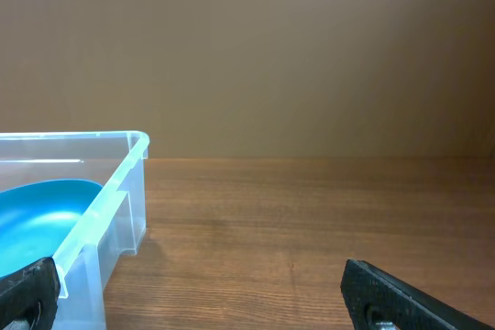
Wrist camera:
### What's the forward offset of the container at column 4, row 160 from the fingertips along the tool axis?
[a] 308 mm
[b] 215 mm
[a] 308 mm

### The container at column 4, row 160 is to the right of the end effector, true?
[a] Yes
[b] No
[b] No

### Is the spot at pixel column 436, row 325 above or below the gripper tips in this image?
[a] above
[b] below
[b] below

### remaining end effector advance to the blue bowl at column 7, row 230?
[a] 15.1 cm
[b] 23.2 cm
[b] 23.2 cm

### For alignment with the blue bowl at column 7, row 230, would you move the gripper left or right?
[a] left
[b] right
[a] left

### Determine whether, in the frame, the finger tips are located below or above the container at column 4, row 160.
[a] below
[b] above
[a] below

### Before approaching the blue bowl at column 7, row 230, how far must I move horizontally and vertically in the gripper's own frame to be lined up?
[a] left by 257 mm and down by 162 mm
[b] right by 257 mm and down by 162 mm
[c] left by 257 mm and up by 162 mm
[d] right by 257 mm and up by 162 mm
[a] left by 257 mm and down by 162 mm

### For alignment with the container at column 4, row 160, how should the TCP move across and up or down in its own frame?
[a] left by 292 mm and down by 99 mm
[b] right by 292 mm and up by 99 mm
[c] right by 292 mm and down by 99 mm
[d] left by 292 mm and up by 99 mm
[a] left by 292 mm and down by 99 mm

